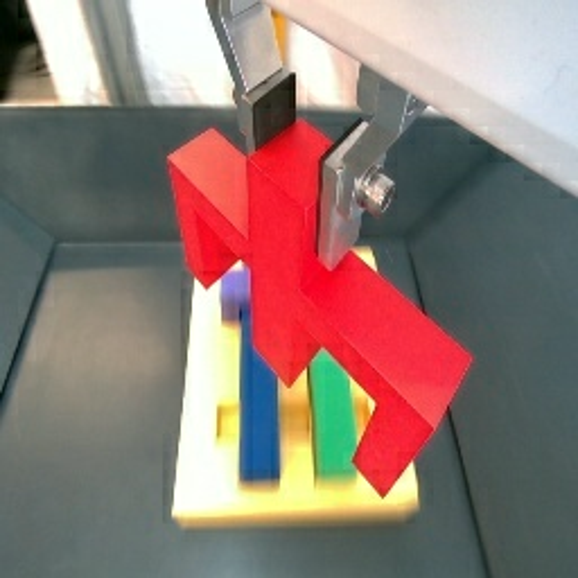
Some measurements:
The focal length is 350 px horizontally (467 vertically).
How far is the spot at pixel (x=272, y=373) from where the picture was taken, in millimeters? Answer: 353
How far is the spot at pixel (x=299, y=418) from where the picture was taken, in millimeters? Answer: 375
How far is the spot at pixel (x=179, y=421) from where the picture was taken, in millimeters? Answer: 411
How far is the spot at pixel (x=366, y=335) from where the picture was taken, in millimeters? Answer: 139
